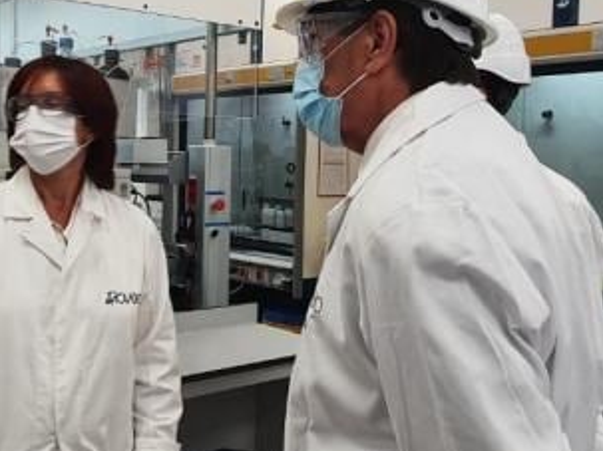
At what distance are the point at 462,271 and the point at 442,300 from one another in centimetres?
4

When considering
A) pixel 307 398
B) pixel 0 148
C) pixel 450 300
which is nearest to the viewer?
pixel 450 300

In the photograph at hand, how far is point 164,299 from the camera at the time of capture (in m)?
1.80

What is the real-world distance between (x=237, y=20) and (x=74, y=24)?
2.11ft

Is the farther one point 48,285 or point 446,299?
point 48,285

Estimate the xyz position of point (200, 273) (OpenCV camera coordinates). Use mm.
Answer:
(-397, 173, 2919)

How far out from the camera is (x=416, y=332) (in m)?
0.85

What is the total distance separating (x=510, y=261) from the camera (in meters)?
0.87

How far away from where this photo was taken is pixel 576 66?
129 inches

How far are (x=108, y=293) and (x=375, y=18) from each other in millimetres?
890

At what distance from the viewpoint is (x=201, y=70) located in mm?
3106

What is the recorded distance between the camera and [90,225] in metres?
1.70

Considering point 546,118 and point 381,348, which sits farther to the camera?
point 546,118

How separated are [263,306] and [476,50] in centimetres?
365

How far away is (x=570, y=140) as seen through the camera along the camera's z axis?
3788mm

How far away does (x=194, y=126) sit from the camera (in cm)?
306

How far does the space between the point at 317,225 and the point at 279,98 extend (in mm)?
1042

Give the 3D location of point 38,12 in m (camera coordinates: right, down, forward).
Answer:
(-0.95, -0.76, 2.65)

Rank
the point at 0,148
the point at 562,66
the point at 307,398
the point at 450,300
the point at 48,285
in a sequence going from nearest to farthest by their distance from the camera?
the point at 450,300
the point at 307,398
the point at 48,285
the point at 0,148
the point at 562,66

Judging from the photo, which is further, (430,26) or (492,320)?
(430,26)

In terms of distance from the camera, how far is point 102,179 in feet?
5.89

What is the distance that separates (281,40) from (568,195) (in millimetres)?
2964

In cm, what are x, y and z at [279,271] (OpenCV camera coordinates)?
(-15, 24, 432)
